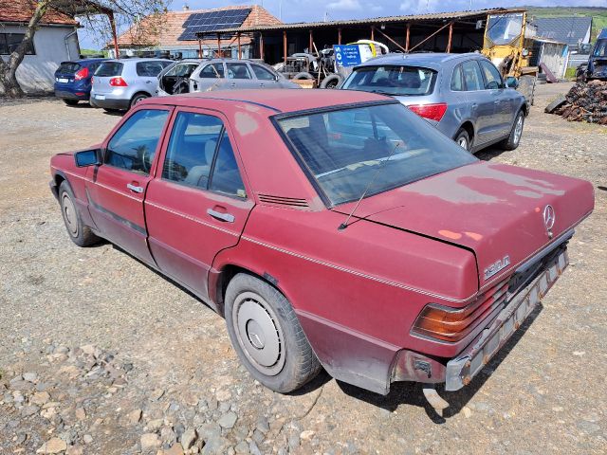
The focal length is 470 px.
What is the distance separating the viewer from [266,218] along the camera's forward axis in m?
2.49

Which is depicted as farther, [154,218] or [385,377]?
[154,218]

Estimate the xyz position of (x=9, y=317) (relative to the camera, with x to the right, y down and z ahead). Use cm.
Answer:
(-224, 68, 362)

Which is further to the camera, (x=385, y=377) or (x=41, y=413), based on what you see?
(x=41, y=413)

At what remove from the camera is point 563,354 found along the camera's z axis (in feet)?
9.90

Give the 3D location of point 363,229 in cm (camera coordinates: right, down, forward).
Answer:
(27, 1, 216)

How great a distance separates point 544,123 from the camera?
12.4 m

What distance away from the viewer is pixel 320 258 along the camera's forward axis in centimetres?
222

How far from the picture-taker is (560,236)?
8.52 ft

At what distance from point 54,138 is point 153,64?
190 inches

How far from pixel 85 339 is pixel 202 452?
1.41m

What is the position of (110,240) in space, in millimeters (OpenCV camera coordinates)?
(-1700, 113, 4180)

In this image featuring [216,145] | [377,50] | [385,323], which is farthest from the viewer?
[377,50]

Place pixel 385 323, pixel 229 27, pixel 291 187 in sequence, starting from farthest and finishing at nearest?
pixel 229 27
pixel 291 187
pixel 385 323

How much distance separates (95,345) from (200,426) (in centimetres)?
115

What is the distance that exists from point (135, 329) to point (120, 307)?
39 cm

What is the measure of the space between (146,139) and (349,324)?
2.27 m

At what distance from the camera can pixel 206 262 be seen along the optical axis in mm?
2928

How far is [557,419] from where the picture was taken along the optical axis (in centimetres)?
250

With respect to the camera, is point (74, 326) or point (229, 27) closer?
point (74, 326)

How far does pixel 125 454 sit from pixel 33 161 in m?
8.02

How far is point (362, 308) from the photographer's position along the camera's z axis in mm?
2117

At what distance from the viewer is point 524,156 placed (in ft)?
27.3
